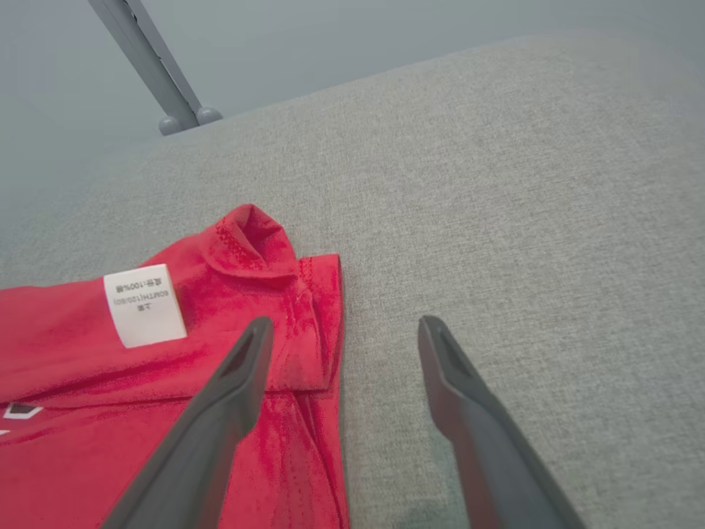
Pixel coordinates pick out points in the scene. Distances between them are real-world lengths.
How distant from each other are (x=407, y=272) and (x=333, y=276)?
0.111 ft

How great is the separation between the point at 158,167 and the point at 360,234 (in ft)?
0.60

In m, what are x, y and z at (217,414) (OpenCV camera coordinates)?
(-0.027, 0.030, 0.069)

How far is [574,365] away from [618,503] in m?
0.04

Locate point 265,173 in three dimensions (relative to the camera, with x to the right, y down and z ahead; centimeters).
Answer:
(-5.6, -5.8, 23.3)

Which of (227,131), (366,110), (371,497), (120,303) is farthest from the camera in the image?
(227,131)

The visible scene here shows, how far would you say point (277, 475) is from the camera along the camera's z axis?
115 mm

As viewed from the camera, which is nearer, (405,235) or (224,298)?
(224,298)

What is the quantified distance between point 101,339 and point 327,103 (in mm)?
223

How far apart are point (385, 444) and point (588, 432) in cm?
6.7

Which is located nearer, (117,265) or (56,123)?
(117,265)

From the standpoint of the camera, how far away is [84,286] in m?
0.17

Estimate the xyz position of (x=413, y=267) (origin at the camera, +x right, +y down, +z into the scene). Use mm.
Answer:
(27, 1, 165)

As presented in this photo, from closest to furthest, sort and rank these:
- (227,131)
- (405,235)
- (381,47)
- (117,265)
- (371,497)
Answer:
(371,497)
(405,235)
(117,265)
(227,131)
(381,47)

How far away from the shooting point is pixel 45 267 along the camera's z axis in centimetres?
21.8

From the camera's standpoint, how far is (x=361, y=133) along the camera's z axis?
0.24 meters

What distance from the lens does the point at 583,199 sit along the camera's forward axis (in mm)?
174

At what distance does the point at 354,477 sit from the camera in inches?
4.67

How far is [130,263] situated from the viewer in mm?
201

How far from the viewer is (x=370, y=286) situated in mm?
163

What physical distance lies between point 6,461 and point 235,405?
14.2 centimetres

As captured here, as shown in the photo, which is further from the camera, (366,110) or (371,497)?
(366,110)

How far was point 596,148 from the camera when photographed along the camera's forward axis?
19.4 cm
